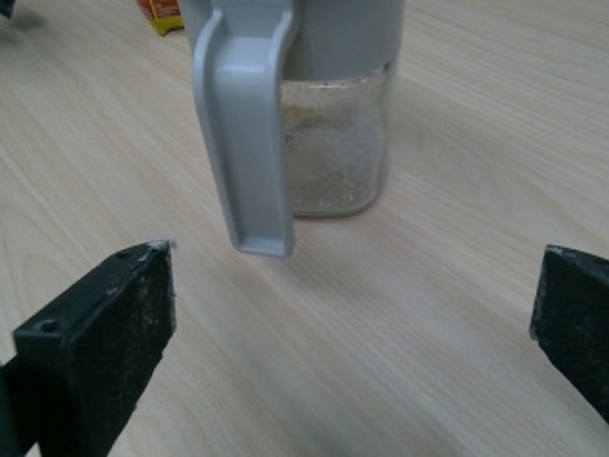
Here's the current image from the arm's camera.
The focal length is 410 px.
Operator: Distance of the spot at <531, 233> from camera < 10 cm?
1. Yes 2. No
Robot: 2. No
Operator: Distance of the spot at <158, 216> from camera < 8.1 cm?
1. Yes 2. No
Robot: 2. No
Operator: Distance of the spot at <177, 185> from camera < 10 cm?
1. No 2. Yes
Robot: 1. No
Operator: Distance of the spot at <75, 124> from camera < 10 cm?
1. Yes 2. No
Robot: 2. No
Operator: Distance of the spot at <157, 315> from camera < 20 cm?
1. Yes 2. No
Robot: 1. Yes
Operator: Distance of the spot at <531, 364> from camera < 10 cm?
1. Yes 2. No
Robot: 2. No
Operator: How far does the camera sit from the spot at <337, 337>?
1. 4.6 cm 2. 8.2 cm 3. 14.7 cm
Robot: 3. 14.7 cm
